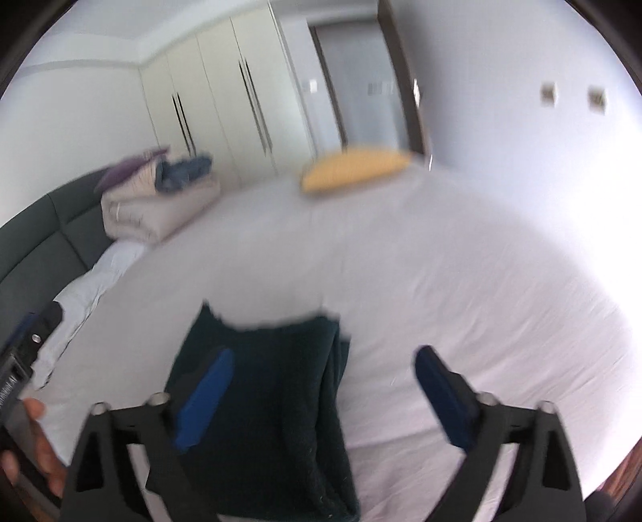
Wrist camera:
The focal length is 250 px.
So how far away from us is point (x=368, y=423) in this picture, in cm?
21.1
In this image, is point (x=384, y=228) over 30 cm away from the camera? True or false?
true
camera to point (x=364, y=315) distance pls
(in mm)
345
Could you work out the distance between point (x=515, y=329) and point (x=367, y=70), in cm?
399.4
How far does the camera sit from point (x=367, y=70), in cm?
267.0
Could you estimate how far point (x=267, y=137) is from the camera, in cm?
214.5
